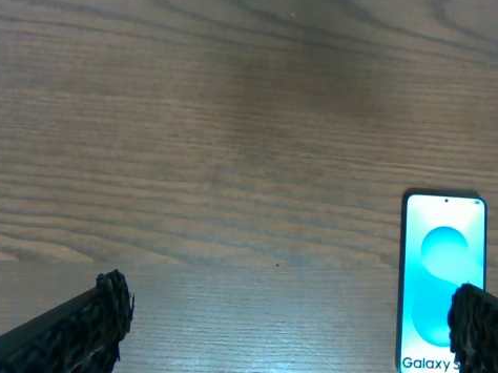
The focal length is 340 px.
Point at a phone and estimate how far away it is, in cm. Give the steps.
Location: (442, 248)
Endpoints: (399, 280), (484, 283)
Size in the image = sqrt((484 - 399)**2 + (283 - 280)**2) = 85 px
Actual size ~ 7.6 cm
Distance = focal length * actual size / size in the image = 340 * 7.6 / 85 = 30.4 cm
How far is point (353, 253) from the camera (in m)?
0.298
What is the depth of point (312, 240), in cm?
29.6
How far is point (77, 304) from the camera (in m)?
0.078
